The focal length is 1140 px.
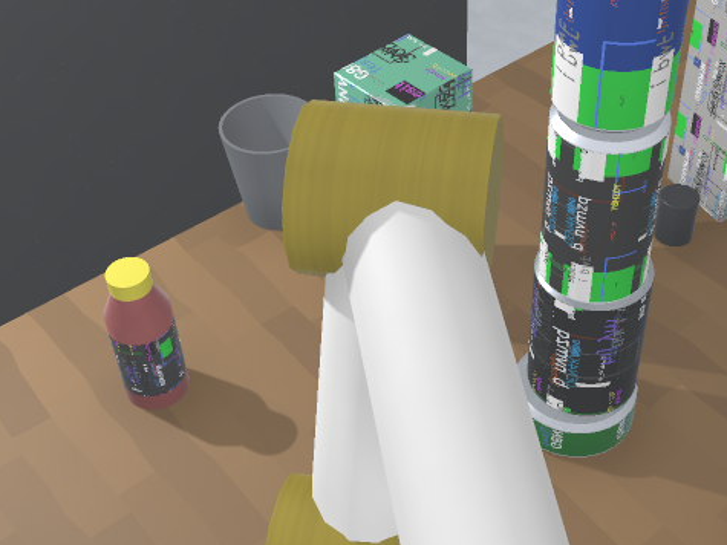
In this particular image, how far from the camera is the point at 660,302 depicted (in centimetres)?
88.5

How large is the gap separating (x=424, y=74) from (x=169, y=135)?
2.114ft

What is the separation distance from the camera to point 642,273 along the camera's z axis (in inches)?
26.78

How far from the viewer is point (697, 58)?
2.939ft

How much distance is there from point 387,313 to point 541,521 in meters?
0.099

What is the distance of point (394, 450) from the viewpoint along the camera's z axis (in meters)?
0.421

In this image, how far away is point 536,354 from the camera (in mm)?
751

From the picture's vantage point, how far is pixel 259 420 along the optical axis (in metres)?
0.822

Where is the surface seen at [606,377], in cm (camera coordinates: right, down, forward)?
(15.6, 6.7, 73.3)

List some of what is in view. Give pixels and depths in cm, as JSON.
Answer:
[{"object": "cup", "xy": [260, 169], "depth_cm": 91.1}, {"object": "cylinder", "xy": [677, 215], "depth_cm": 90.5}, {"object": "can", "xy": [585, 348], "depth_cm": 71.4}]

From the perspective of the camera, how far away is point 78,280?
4.549 ft

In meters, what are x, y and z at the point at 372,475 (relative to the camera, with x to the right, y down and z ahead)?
(0.004, 0.088, 0.495)

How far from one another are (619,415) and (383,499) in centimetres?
31.5

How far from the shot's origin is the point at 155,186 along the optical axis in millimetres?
1381

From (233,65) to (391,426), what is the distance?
0.993 meters
